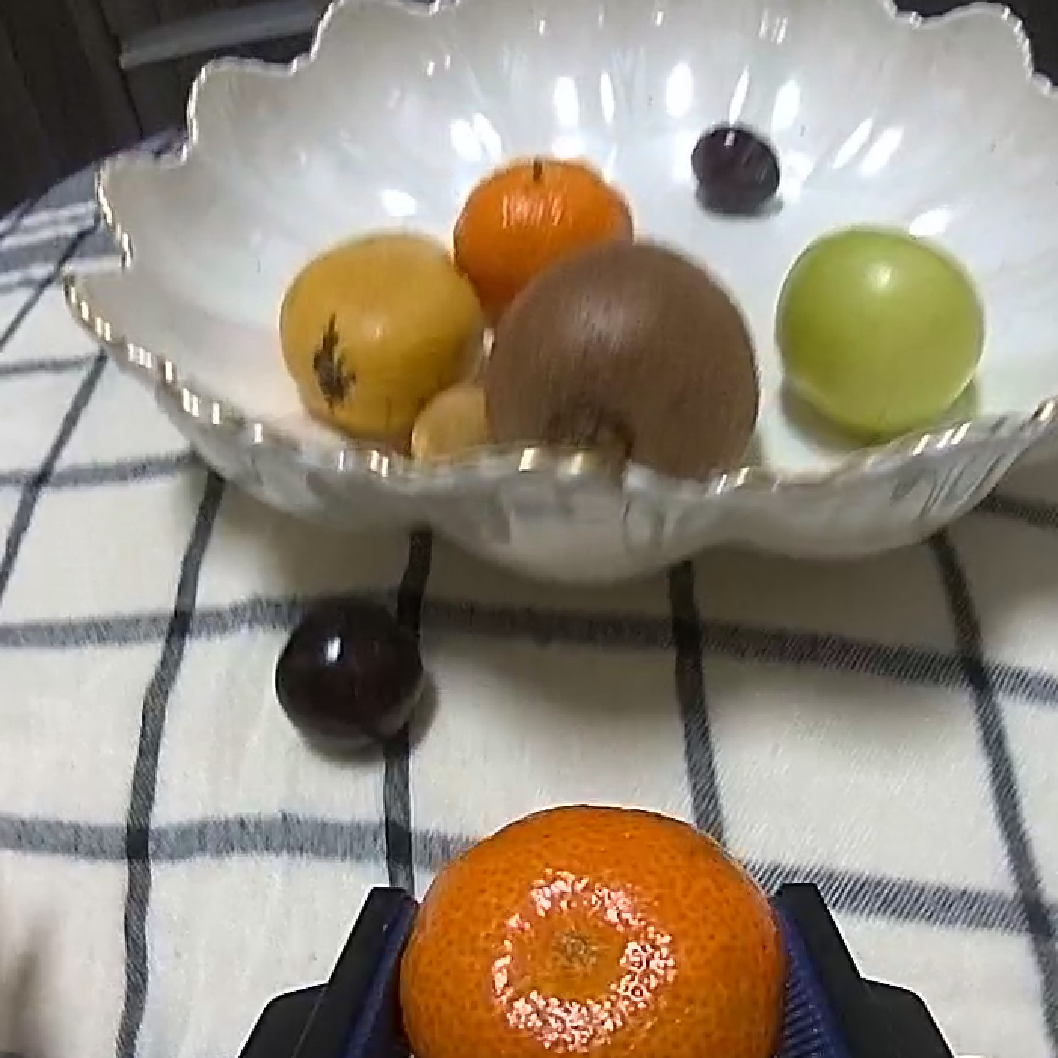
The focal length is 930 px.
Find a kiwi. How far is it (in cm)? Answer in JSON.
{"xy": [622, 352], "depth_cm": 16.3}
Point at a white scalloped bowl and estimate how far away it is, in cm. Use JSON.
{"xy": [898, 121], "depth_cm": 25.9}
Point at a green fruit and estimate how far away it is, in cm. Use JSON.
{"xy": [882, 325], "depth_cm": 18.2}
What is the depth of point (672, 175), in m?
0.283
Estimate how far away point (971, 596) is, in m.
0.196
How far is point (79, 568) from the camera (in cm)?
21.7
